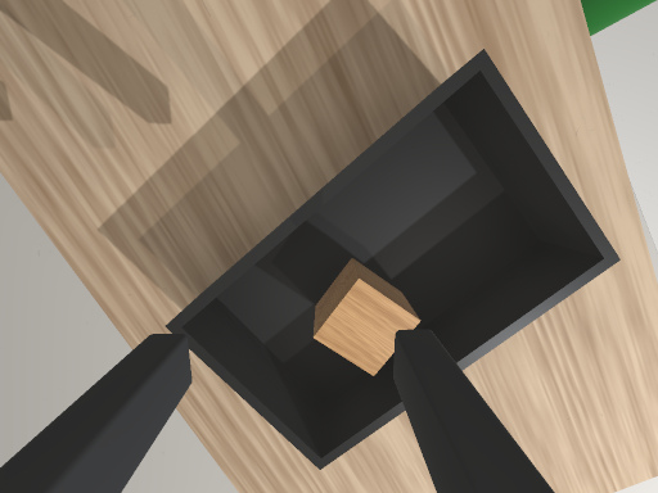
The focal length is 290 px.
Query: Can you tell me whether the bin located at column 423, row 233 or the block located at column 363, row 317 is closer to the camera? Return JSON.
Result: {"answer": "block"}
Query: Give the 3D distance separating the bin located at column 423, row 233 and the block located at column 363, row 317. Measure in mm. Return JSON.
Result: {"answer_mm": 76}
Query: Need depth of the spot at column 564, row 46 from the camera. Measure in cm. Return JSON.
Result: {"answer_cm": 18.0}
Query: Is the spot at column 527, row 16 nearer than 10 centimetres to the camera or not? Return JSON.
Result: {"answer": false}
